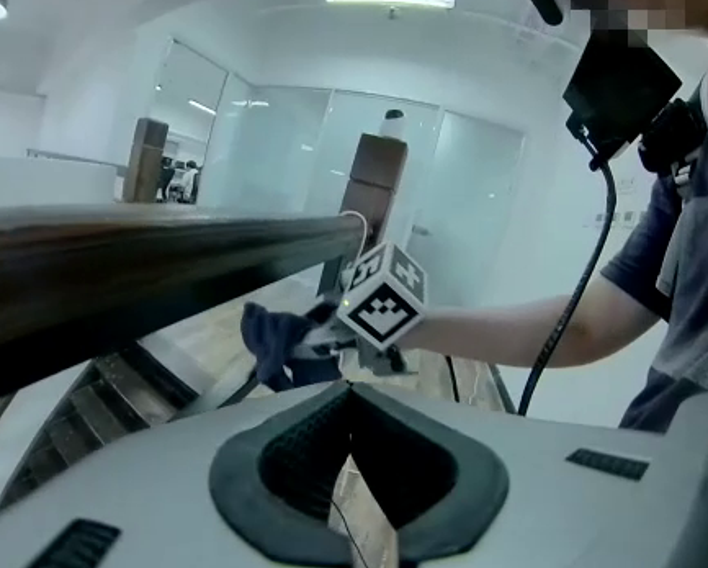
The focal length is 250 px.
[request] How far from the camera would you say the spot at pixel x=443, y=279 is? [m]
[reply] Roughly 2.514 m.
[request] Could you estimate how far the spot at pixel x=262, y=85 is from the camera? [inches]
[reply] Maybe 94.2 in.
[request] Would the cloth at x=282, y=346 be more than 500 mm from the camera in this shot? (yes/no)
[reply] no
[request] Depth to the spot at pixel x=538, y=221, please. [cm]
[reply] I'd estimate 188.3 cm.
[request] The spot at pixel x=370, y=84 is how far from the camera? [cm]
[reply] 213.7 cm, roughly.
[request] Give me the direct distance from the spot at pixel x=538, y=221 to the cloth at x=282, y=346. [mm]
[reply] ~2448 mm
